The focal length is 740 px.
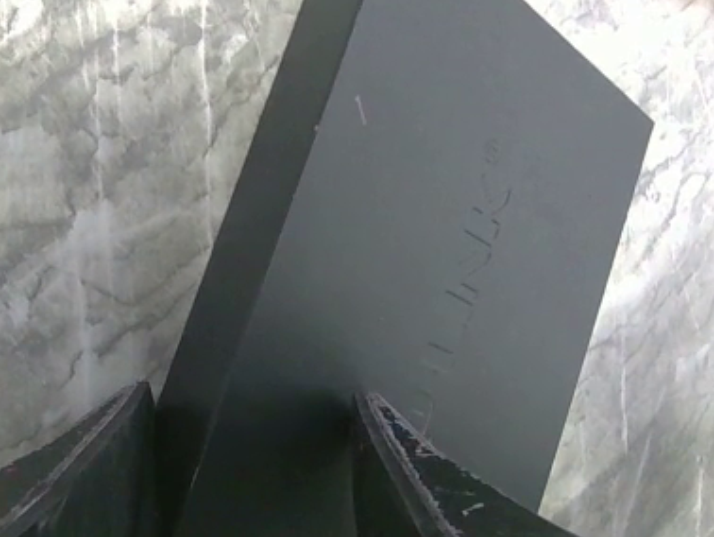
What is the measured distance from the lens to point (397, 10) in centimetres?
15.5

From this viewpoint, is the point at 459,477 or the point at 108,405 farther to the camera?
the point at 108,405

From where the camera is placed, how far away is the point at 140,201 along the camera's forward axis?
0.483ft

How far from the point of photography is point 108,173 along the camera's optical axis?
0.469 ft

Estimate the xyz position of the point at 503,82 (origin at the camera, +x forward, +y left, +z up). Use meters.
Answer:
(0.175, -0.033, 0.042)

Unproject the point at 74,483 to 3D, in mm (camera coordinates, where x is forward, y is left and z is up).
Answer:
(92, 37, -28)

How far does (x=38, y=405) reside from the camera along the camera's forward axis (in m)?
0.135

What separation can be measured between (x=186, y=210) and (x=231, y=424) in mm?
47

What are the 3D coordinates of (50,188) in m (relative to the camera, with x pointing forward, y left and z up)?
(0.136, 0.058, 0.015)

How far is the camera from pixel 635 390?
25.9cm

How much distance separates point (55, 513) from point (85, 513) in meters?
0.015

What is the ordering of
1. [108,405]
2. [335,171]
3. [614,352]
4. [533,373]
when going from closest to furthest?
[108,405]
[335,171]
[533,373]
[614,352]

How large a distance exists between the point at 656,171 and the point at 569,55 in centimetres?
8.6

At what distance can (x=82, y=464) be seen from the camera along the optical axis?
0.098m

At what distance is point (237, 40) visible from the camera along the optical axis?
16.0 cm

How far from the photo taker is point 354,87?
149mm

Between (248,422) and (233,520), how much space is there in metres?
0.019

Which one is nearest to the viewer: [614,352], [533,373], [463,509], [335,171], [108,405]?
[463,509]

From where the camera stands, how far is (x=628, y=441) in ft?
0.847

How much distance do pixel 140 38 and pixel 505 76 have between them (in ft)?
0.268

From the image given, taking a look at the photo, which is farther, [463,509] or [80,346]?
[80,346]

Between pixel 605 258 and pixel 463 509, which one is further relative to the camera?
pixel 605 258

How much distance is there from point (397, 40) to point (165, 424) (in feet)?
0.299
